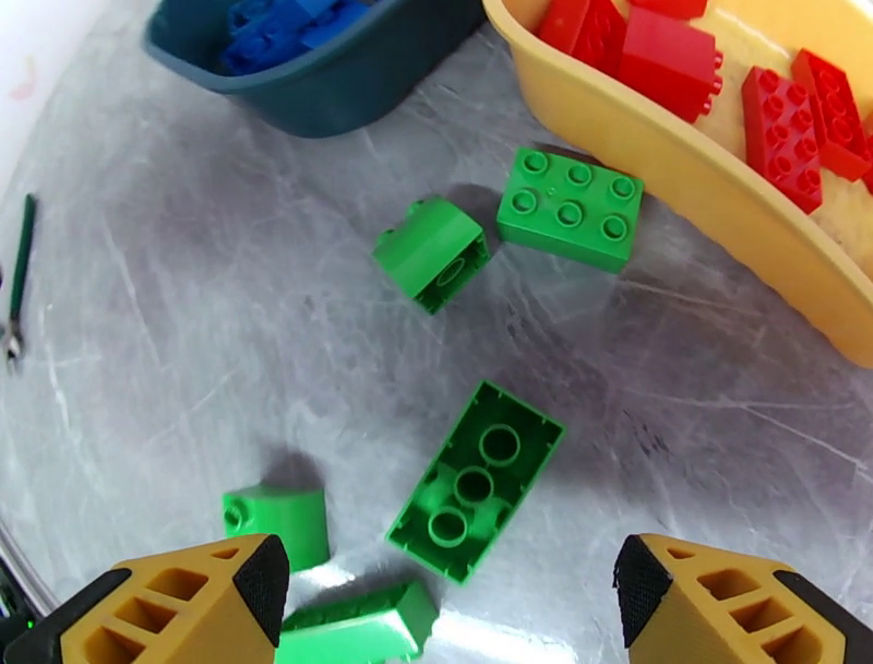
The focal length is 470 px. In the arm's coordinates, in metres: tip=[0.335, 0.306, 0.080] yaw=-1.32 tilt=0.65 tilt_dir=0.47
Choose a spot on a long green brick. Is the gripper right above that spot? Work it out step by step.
Long green brick: at (474, 493)
Spot straight below the gripper: (483, 512)
Error right in the picture ≈ -0.003 m
Error up in the picture ≈ 0.006 m
Picture right, in the arm's axes = (cos(yaw), sin(yaw)) = (cos(-1.32), sin(-1.32)) = (0.248, -0.969)
Picture up, in the arm's axes = (-sin(yaw), cos(yaw)) = (0.969, 0.248)
Move = error right × picture right + error up × picture up = -0.003 × (0.248, -0.969) + 0.006 × (0.969, 0.248) = (0.005, 0.004) m
New position = tip + move = (0.335, 0.306) + (0.005, 0.004) = (0.340, 0.310) m
Length of the move = √(0.005² + 0.004²) = 0.006 m
Lined up (within 0.02 m)? 0.006 < 0.02, so yes
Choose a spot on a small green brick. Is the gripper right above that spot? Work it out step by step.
Small green brick: at (277, 521)
Spot straight below the gripper: (483, 512)
Error right in the picture ≈ -0.074 m
Error up in the picture ≈ -0.009 m
Picture right, in the arm's axes = (cos(yaw), sin(yaw)) = (cos(-1.32), sin(-1.32)) = (0.248, -0.969)
Picture up, in the arm's axes = (-sin(yaw), cos(yaw)) = (0.969, 0.248)
Move = error right × picture right + error up × picture up = -0.074 × (0.248, -0.969) + (-0.009) × (0.969, 0.248) = (-0.027, 0.069) m
New position = tip + move = (0.335, 0.306) + (-0.027, 0.069) = (0.308, 0.375) m
Length of the move = √((-0.027)² + 0.069²) = 0.074 m
Lined up (within 0.02 m)? 0.074 ≥ 0.02, so no
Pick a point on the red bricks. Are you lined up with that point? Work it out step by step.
Red bricks: at (677, 54)
Spot straight below the gripper: (483, 512)
Error right in the picture ≈ 0.083 m
Error up in the picture ≈ 0.162 m
Picture right, in the arm's axes = (cos(yaw), sin(yaw)) = (cos(-1.32), sin(-1.32)) = (0.248, -0.969)
Picture up, in the arm's axes = (-sin(yaw), cos(yaw)) = (0.969, 0.248)
Move = error right × picture right + error up × picture up = 0.083 × (0.248, -0.969) + 0.162 × (0.969, 0.248) = (0.178, -0.040) m
New position = tip + move = (0.335, 0.306) + (0.178, -0.040) = (0.513, 0.266) m
Length of the move = √(0.178² + (-0.040)²) = 0.182 m
Lined up (within 0.02 m)? 0.182 ≥ 0.02, so no
